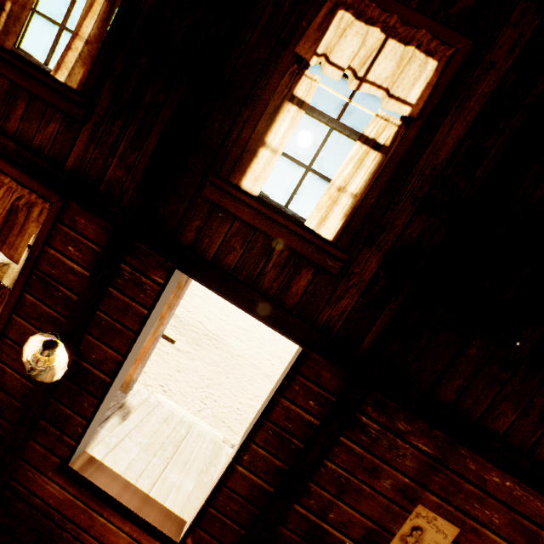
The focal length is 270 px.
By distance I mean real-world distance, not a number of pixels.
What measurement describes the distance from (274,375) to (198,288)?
5991 mm

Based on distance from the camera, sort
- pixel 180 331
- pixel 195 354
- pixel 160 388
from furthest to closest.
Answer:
pixel 180 331 → pixel 195 354 → pixel 160 388

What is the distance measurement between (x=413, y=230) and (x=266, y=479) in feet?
8.05

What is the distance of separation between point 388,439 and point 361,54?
2.97 metres

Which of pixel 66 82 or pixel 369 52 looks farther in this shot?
pixel 66 82

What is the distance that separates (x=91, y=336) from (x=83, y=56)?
7.91ft

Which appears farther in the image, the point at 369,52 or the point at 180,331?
the point at 180,331

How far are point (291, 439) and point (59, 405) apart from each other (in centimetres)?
222

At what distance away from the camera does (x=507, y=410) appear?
212 centimetres

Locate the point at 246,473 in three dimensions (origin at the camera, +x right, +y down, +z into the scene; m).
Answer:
(-0.23, 1.78, 2.41)

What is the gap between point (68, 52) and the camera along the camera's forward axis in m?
2.27

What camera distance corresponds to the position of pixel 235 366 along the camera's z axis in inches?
331

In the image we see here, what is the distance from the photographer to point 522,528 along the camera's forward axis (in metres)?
2.17

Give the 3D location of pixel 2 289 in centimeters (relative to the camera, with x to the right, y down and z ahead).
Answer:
(-255, 16, 257)

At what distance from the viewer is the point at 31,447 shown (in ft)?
8.73

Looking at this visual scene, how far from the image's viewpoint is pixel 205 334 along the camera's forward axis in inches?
365

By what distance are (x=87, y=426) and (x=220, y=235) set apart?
7.27 feet

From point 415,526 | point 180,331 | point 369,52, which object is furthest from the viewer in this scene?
point 180,331

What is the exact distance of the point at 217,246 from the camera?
7.56 ft

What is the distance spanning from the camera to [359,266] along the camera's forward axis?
2178 mm

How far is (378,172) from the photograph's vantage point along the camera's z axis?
209cm

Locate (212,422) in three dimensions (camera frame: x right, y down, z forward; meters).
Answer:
(-1.27, 3.22, 5.84)

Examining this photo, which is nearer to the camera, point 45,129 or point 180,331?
point 45,129
